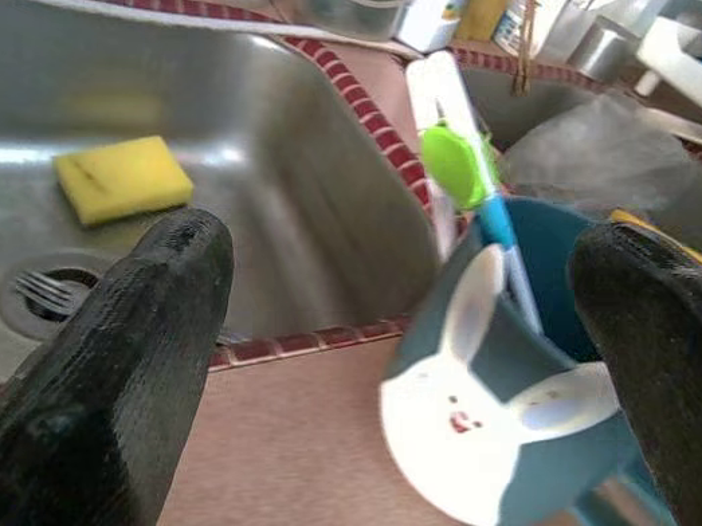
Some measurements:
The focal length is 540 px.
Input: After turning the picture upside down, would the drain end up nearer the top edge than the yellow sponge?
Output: yes
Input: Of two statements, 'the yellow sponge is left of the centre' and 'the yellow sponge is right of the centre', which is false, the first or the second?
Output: the second
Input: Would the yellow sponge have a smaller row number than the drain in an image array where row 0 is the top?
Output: yes
